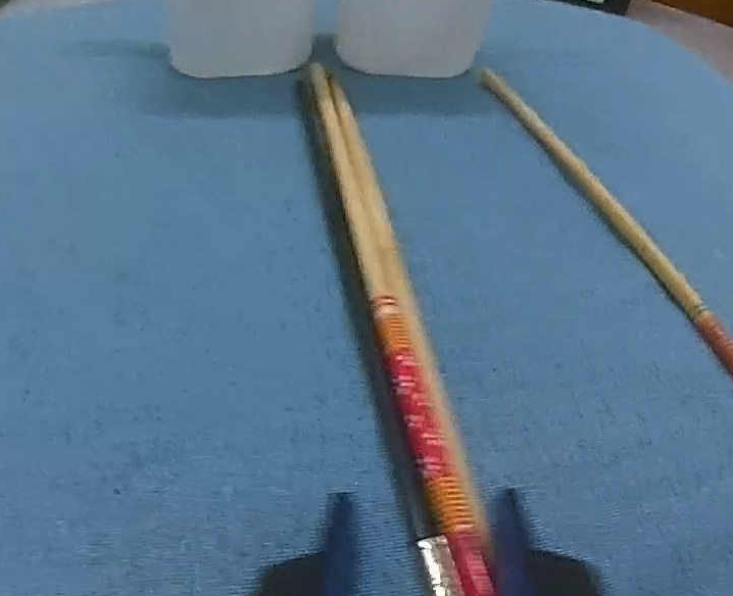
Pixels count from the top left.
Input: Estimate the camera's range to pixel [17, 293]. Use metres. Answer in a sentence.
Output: Relative to the camera, pixel [17, 293] sits at a depth of 0.162 metres.
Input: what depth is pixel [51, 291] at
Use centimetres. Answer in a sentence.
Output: The distance from the camera to pixel [51, 291] is 16.4 centimetres.
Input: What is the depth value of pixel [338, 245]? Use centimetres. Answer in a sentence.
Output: The distance between the lens and pixel [338, 245] is 18.6 centimetres.
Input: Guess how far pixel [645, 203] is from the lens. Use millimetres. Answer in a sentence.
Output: Measured from the camera, pixel [645, 203] is 223 millimetres away.
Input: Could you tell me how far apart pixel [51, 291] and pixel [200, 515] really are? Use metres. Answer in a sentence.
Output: The real-world distance between pixel [51, 291] and pixel [200, 515] is approximately 0.083 metres.
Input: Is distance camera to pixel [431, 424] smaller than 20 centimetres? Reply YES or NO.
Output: YES
